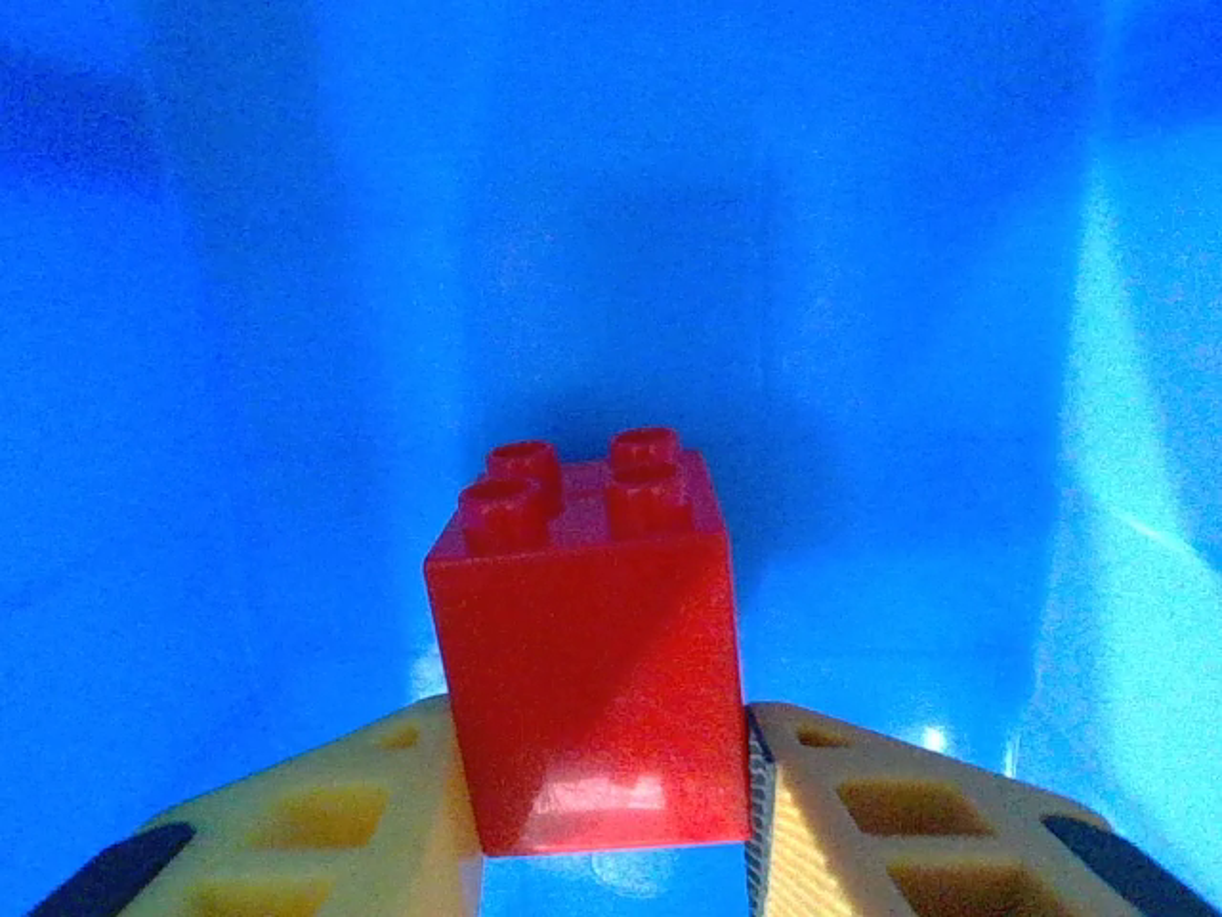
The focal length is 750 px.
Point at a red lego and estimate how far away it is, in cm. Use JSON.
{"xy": [579, 577], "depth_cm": 7.6}
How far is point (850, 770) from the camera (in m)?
0.07
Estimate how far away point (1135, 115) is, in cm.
8.7
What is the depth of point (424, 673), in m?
0.12
